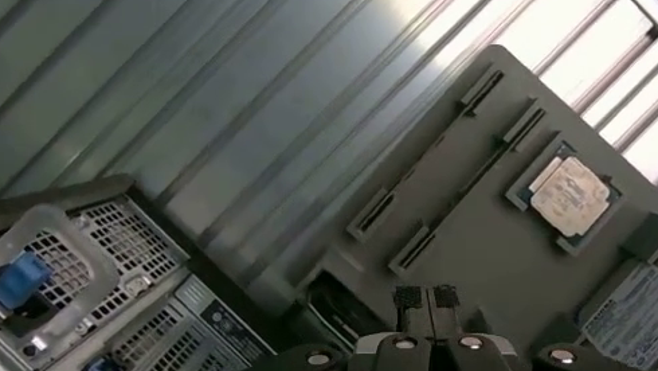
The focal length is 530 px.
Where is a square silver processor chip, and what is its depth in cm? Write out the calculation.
Position in the image: (570, 198)
Edge pixels: (542, 171), (595, 219)
Apparent span = √((595 − 542)² + (219 − 171)²) = 72 px
Physical span ≈ 4.8 cm
Depth = focal length × physical span ÷ apparent span = 530 × 4.8 ÷ 72 = 35.3 cm
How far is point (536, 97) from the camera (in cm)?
36.1
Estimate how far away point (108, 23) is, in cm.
35.6
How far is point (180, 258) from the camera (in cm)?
35.1
